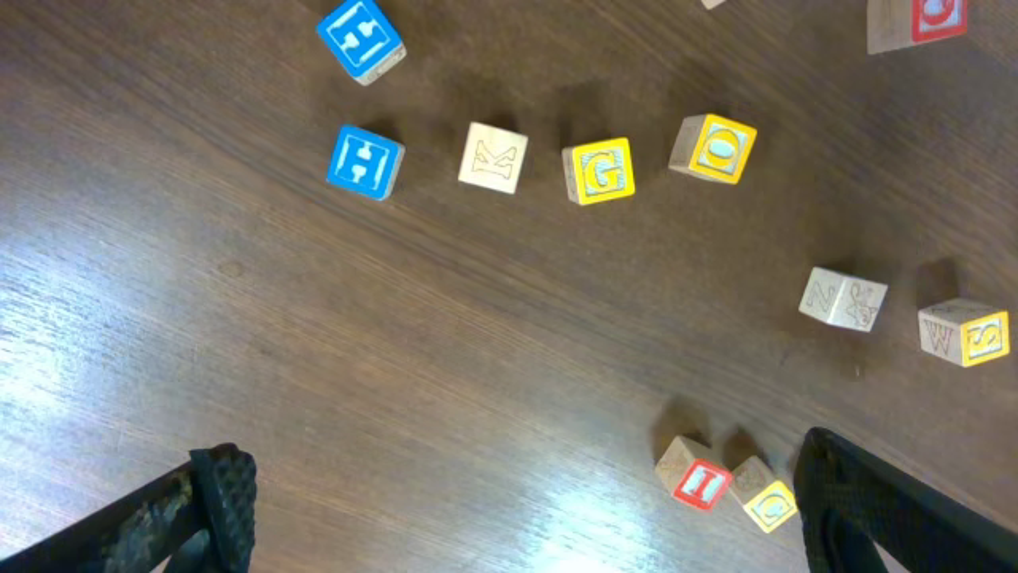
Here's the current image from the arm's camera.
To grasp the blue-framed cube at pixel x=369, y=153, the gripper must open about 3.2 cm.
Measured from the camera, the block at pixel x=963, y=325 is 31.3 cm away.
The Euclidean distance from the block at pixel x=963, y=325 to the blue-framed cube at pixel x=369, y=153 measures 36.4 cm.
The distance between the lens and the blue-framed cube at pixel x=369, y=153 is 26.0 cm.
